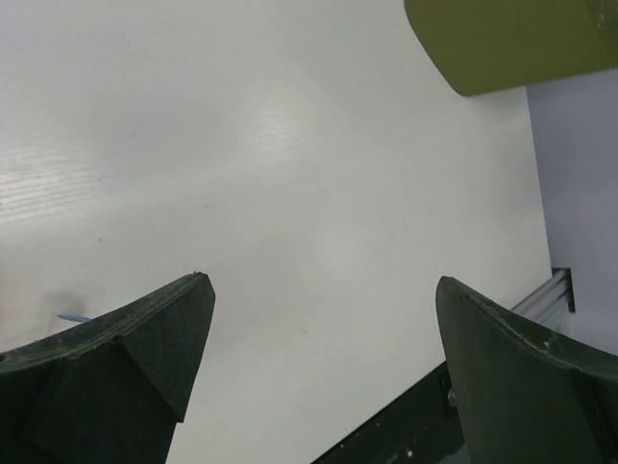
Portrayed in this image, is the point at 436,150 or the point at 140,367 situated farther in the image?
the point at 436,150

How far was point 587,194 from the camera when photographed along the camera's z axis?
0.717 m

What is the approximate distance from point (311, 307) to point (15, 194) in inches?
11.04

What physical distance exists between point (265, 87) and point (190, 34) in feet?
0.266

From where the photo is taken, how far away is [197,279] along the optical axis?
139 mm

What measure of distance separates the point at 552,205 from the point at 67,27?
0.789 m

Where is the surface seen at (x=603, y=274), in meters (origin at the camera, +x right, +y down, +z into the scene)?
(0.548, 0.078, 0.737)

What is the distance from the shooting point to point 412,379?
0.550m

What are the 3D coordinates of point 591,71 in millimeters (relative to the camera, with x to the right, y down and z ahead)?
(313, -178, 442)

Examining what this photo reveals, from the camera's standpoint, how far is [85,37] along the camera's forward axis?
337 mm

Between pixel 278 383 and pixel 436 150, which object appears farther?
pixel 436 150

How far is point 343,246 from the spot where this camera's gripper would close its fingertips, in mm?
333

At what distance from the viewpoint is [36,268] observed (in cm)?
32.2

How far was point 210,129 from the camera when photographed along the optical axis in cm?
39.3

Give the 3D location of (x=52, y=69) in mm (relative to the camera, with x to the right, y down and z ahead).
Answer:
(-192, -122, 326)

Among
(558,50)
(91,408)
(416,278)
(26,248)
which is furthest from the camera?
(416,278)

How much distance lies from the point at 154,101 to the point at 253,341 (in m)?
0.239

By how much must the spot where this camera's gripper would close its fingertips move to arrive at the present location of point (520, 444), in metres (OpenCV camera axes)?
(0.036, 0.023, -0.072)

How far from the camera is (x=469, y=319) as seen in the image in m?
0.108

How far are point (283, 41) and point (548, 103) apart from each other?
538 mm

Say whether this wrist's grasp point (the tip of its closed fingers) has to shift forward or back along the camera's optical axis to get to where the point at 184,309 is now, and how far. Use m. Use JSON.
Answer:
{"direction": "back", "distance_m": 0.024}

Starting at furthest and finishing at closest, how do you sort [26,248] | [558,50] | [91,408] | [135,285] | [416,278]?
[416,278] → [558,50] → [135,285] → [26,248] → [91,408]

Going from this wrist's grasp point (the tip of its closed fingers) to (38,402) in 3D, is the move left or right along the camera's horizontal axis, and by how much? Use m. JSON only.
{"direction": "left", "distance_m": 0.047}

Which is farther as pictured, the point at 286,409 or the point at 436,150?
the point at 436,150

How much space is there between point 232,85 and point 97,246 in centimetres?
18.8

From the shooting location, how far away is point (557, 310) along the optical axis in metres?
0.770

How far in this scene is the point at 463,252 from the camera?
1.977 ft
